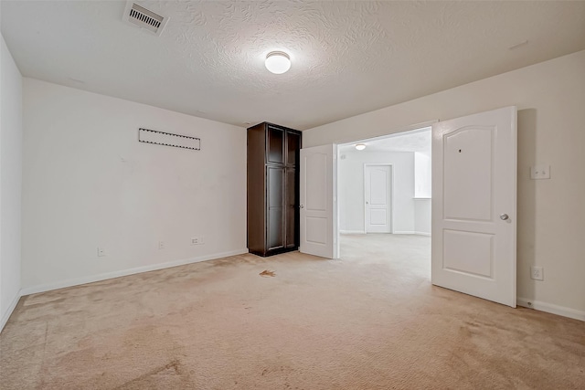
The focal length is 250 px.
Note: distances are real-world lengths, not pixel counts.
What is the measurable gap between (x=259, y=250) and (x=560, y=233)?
3.95 m

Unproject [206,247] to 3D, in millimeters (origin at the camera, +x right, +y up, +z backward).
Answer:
(-1500, -905, -4383)

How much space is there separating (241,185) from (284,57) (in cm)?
297

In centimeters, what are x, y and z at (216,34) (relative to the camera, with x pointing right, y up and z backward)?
(-62, 132, -207)

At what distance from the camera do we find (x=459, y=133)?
2936 millimetres

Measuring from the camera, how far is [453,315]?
2346 mm

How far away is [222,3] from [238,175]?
130 inches

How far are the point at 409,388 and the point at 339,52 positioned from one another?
102 inches

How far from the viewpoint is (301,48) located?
2254 millimetres

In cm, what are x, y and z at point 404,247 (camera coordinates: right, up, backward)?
(246, -117, -555)

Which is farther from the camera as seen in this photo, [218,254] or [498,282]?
[218,254]

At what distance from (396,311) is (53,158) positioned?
421cm

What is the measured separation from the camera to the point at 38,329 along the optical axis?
2.10 m

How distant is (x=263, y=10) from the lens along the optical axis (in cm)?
180

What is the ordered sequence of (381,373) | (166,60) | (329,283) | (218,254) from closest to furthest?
(381,373) → (166,60) → (329,283) → (218,254)

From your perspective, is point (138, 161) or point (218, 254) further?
point (218, 254)

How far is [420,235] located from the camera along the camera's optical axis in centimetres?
743

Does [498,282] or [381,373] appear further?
[498,282]

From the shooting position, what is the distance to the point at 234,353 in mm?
1784

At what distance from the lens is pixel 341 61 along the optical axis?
2465mm

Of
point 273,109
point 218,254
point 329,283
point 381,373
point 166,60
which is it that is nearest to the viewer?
point 381,373

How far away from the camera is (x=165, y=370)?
1.61 metres

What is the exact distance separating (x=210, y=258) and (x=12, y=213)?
2.52m
